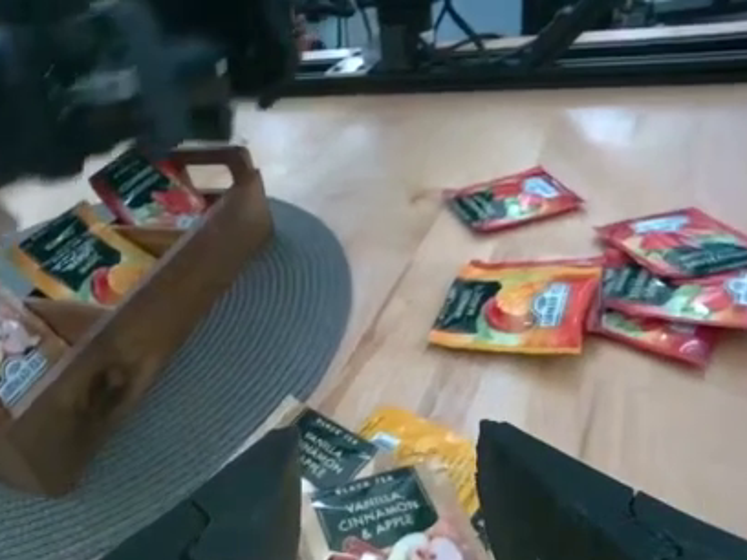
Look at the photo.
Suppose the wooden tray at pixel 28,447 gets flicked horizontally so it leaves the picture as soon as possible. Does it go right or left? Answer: Left.
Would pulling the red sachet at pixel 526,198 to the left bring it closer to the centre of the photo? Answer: Yes.
